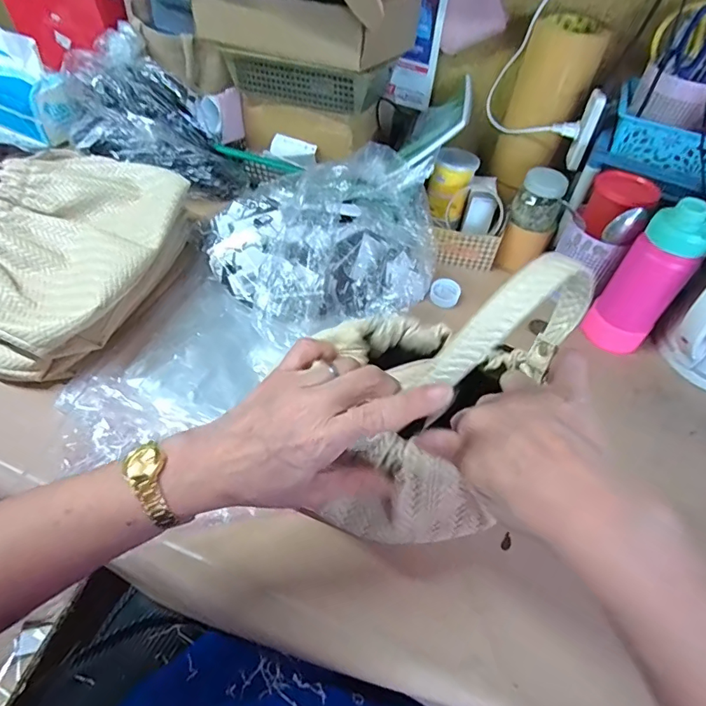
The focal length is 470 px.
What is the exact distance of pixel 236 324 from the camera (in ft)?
1.96

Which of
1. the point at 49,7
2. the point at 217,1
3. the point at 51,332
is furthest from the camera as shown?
the point at 49,7

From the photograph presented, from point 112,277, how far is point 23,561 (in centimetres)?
31.5

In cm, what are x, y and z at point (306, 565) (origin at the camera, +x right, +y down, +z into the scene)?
(-4.3, 19.6, 43.5)

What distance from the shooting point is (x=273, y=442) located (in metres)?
0.28

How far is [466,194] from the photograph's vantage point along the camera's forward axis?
2.453ft

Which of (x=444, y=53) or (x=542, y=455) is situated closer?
(x=542, y=455)

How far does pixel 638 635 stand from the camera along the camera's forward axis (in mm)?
202

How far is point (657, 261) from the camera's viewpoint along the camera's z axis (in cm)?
55.5

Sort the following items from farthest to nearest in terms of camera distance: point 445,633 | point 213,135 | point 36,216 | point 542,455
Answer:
point 213,135 → point 36,216 → point 445,633 → point 542,455

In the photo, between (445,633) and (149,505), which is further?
(445,633)

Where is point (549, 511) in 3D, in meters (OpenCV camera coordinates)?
(0.096, 0.077, 0.230)

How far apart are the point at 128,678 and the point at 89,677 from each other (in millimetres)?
36

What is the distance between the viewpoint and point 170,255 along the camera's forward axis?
24.59 inches

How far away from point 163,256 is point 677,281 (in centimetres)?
62.5

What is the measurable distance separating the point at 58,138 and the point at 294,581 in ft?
2.90

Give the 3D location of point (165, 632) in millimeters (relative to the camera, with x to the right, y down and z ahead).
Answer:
(-184, 275, 464)

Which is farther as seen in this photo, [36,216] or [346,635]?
[36,216]

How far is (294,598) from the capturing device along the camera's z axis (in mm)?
423

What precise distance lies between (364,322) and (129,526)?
202 millimetres

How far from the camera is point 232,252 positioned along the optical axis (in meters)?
0.62

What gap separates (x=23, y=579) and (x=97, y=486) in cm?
6.7

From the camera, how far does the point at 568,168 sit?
69.0cm
